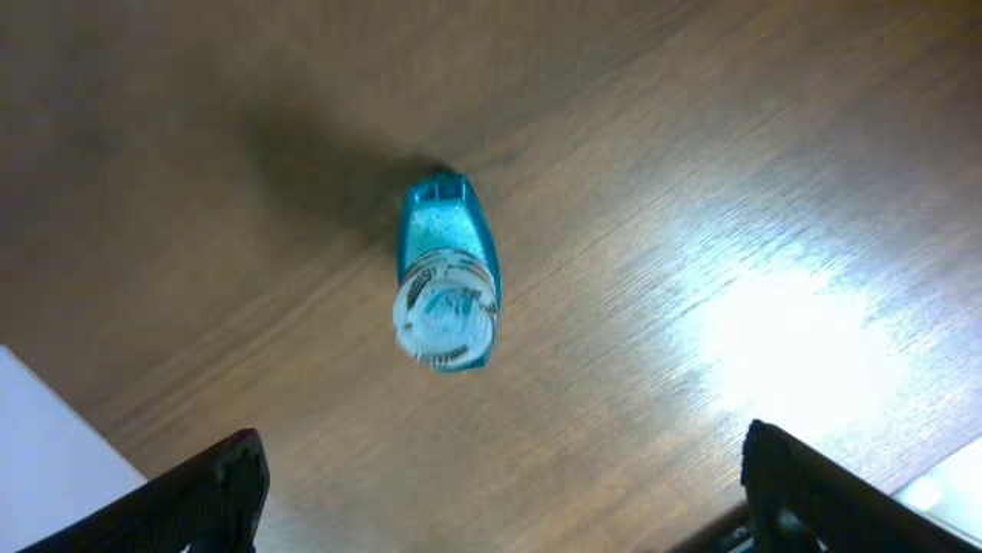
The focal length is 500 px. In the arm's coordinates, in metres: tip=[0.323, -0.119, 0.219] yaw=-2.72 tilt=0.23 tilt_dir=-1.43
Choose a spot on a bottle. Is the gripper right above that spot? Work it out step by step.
Bottle: at (448, 298)
Where the gripper would land: (475, 354)
Error right in the image ≈ -0.008 m
Error up in the image ≈ 0.017 m
Image right, in the arm's axes = (cos(yaw), sin(yaw)) = (cos(-2.72), sin(-2.72)) = (-0.912, -0.409)
Image up, in the arm's axes = (-sin(yaw), cos(yaw)) = (0.409, -0.912)
Move = error right × image right + error up × image up = -0.008 × (-0.912, -0.409) + 0.017 × (0.409, -0.912) = (0.014, -0.012) m
New position = tip + move = (0.323, -0.119) + (0.014, -0.012) = (0.337, -0.131) m
Distance to move = √(0.014² + (-0.012)²) = 0.018 m
Lined up (within 0.02 m)? 0.018 < 0.02, so yes
